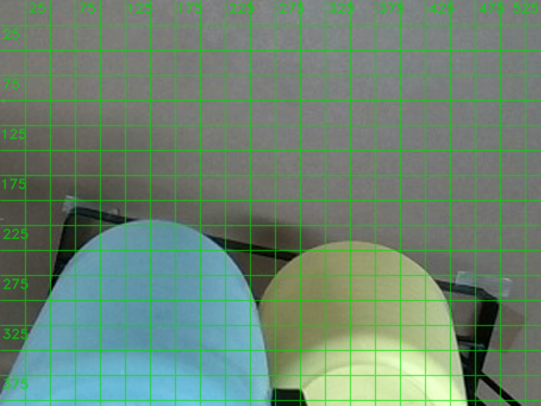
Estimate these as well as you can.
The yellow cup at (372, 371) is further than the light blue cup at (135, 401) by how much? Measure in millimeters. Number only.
75
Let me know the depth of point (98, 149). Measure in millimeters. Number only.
319
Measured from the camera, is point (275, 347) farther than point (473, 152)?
nope
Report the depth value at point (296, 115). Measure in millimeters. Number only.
336
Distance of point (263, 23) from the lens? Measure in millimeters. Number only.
323
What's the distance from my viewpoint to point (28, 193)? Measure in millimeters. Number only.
317
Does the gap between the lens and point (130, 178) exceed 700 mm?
nope
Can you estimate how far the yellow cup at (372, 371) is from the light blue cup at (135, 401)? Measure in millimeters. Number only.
91
